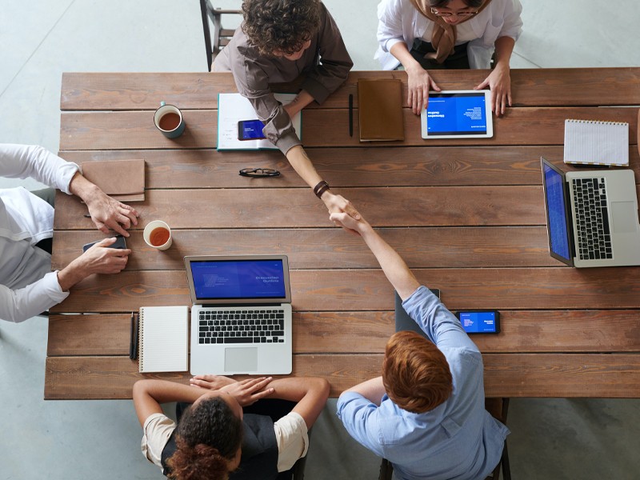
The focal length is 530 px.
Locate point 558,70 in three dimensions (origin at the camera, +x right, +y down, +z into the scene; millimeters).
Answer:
(932, -661, 2078)

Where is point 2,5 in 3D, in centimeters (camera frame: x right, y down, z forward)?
(-187, -138, 314)

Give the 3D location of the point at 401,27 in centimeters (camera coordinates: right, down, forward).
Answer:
(34, -88, 221)

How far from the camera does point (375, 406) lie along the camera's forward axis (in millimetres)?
1686

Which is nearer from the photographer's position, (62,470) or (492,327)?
(492,327)

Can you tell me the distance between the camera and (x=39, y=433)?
101 inches

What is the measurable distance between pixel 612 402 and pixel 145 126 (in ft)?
8.04

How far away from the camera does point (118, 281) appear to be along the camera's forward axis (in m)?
1.91

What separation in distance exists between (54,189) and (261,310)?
1.14 m

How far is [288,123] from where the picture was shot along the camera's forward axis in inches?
75.5

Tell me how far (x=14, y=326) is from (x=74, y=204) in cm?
110

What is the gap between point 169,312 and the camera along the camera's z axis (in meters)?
1.87

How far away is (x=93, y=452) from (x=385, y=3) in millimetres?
2408

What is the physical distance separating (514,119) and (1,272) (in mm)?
2059

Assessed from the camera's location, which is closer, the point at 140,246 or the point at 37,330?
the point at 140,246

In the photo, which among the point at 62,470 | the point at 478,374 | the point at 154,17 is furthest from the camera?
the point at 154,17

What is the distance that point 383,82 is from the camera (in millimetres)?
2059

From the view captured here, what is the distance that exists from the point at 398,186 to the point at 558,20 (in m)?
1.92

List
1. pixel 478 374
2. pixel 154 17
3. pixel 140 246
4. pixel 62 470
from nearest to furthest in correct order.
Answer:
pixel 478 374
pixel 140 246
pixel 62 470
pixel 154 17

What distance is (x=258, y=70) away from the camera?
188cm

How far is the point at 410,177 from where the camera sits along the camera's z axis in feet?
6.49

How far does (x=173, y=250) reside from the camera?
1.93 meters

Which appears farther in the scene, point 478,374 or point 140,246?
point 140,246
